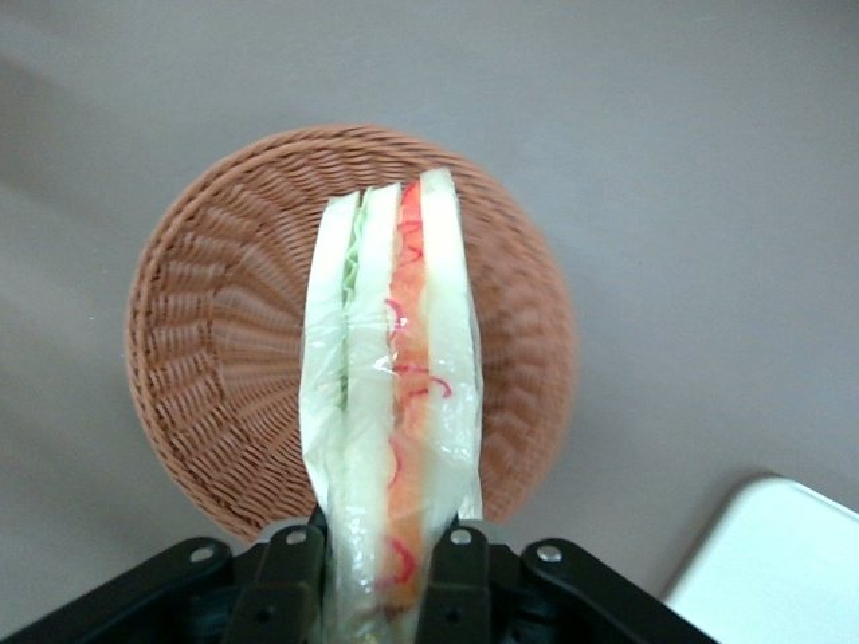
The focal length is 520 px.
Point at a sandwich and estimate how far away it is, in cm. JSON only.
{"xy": [392, 404], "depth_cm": 13.5}
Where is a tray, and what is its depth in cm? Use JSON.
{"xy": [779, 565], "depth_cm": 38.8}
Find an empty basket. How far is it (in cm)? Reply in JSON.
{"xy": [216, 349], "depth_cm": 38.2}
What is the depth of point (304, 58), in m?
0.36
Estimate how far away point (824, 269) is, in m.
0.36
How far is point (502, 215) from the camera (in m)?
0.31
